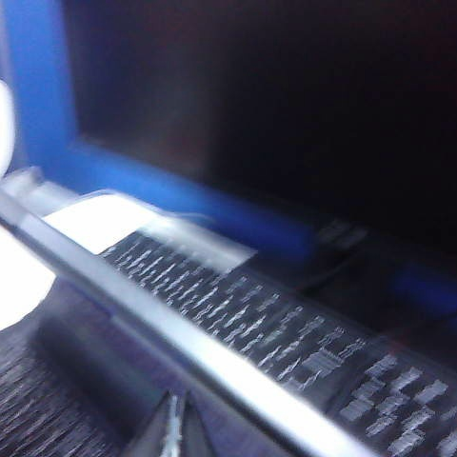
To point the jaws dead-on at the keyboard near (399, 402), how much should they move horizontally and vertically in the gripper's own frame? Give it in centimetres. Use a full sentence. The sideways and vertical offset from the gripper's axis to the keyboard near (399, 402) is 14.1 cm right and 20.0 cm down.
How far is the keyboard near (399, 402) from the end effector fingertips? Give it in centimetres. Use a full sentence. From the fingertips, the distance to the keyboard comes to 28.7 cm.
